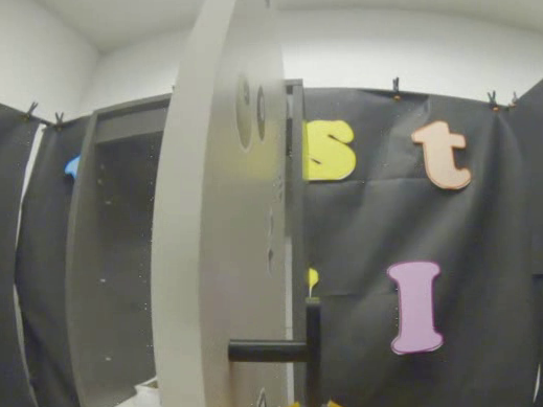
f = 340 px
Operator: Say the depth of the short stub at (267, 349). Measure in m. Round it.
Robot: Estimated at 0.12 metres.
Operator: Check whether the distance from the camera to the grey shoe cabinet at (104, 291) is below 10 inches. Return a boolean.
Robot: false
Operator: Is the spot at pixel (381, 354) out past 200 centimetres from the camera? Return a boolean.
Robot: false
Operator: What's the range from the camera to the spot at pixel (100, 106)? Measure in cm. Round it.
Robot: I'd say 164 centimetres.
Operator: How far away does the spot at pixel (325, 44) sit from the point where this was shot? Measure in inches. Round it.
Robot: Estimated at 58 inches.
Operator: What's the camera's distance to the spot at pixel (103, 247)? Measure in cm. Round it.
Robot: Roughly 60 centimetres.
